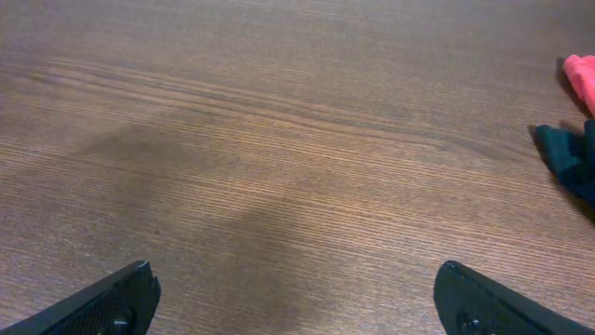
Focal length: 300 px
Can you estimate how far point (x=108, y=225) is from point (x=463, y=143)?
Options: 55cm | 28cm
28cm
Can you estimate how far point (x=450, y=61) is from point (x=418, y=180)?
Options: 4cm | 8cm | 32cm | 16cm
16cm
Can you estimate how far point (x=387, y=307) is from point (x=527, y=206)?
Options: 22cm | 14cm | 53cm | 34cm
14cm
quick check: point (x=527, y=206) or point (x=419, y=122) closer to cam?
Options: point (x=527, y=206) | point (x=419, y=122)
point (x=527, y=206)
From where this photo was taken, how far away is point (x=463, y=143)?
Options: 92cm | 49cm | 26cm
26cm
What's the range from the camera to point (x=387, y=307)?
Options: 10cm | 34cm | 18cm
18cm
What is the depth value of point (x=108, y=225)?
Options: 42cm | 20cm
20cm
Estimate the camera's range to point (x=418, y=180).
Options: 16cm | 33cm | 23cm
23cm
